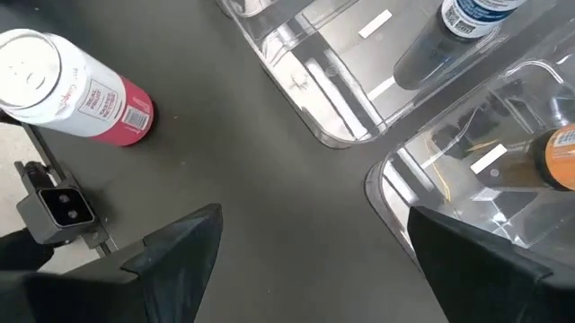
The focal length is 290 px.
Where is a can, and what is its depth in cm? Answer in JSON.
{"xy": [65, 94], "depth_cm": 19.8}
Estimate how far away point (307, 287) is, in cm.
29.3
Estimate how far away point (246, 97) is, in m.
0.31
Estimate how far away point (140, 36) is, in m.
0.33
